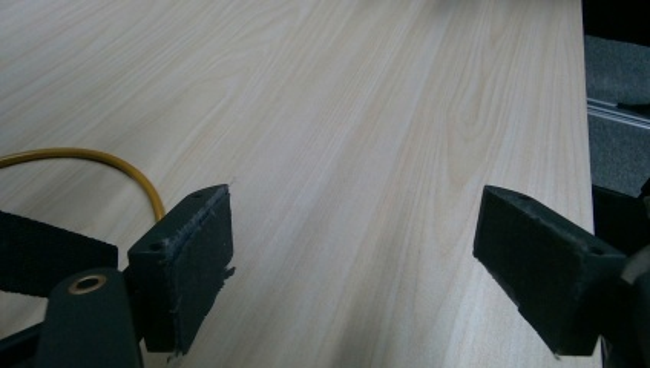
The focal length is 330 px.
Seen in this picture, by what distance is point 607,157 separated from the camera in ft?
3.533

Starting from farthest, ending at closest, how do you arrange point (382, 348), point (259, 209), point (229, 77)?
1. point (229, 77)
2. point (259, 209)
3. point (382, 348)

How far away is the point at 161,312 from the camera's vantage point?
0.066 meters

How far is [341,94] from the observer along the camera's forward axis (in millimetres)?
231

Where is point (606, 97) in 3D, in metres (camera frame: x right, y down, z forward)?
(1.075, -0.333, 1.262)

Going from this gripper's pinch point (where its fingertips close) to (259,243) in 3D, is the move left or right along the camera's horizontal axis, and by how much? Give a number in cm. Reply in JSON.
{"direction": "left", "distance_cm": 4.2}

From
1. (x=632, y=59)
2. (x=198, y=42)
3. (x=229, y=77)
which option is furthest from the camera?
(x=632, y=59)

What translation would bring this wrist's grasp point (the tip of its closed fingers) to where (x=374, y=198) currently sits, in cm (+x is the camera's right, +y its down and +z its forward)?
(1.7, 0.0, 6.7)

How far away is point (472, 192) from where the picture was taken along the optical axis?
183mm

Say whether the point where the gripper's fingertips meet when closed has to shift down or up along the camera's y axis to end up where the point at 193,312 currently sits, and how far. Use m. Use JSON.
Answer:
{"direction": "down", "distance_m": 0.021}

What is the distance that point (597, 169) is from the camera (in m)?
1.047

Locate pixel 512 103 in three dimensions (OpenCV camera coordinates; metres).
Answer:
(0.128, -0.055, 0.226)

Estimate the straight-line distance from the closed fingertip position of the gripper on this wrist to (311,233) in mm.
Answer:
59

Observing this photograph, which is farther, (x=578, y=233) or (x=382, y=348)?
(x=382, y=348)

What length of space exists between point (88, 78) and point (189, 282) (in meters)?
0.243

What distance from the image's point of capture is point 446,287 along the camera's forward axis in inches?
5.98

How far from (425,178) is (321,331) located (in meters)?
0.100

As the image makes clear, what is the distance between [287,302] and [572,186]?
168 mm

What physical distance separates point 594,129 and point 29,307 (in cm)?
149.1

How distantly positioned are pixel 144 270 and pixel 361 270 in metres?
0.109

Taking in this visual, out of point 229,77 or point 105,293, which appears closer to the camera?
point 105,293

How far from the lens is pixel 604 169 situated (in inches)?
41.19

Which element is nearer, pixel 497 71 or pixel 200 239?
pixel 200 239

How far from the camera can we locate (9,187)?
0.604ft

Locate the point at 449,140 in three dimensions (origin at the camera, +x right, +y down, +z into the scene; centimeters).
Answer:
(7.7, -2.7, 20.6)

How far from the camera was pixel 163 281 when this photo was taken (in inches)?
2.55

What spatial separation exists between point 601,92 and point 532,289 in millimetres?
1623
